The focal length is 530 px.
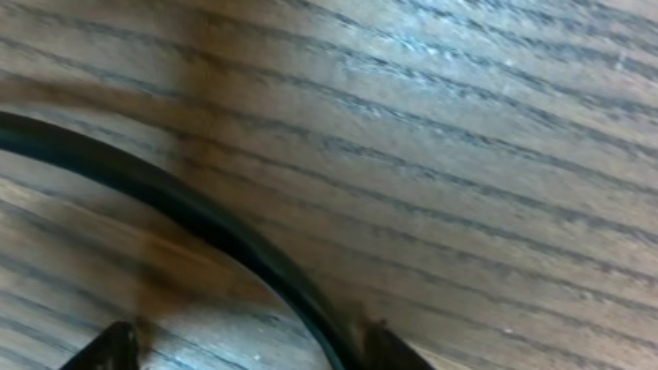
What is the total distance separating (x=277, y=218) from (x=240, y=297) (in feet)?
0.056

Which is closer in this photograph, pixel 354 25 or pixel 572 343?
pixel 354 25

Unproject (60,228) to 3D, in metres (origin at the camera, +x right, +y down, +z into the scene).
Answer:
(-0.049, 0.008, 0.092)

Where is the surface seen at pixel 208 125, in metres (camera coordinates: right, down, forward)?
(-0.021, -0.010, 0.091)

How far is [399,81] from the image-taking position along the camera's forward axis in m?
0.093

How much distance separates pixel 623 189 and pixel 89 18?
0.100 meters

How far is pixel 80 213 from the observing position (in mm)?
92

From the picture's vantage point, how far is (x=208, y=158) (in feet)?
0.303

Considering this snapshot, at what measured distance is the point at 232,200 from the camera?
0.095 meters

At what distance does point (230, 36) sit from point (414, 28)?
3.1 cm

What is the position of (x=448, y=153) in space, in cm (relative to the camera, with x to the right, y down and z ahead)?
(2.1, -0.6, 9.8)

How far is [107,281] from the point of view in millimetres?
95

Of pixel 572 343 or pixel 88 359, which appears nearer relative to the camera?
pixel 88 359

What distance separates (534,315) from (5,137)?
4.05 inches

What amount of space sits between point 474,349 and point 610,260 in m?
0.030

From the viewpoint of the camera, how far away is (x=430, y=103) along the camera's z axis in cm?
9.5

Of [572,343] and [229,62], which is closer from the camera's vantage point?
[229,62]

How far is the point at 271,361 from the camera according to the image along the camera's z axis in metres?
0.103

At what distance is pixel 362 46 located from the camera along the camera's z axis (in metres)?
0.091

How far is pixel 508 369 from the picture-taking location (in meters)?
0.110

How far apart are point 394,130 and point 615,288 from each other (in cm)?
5.3
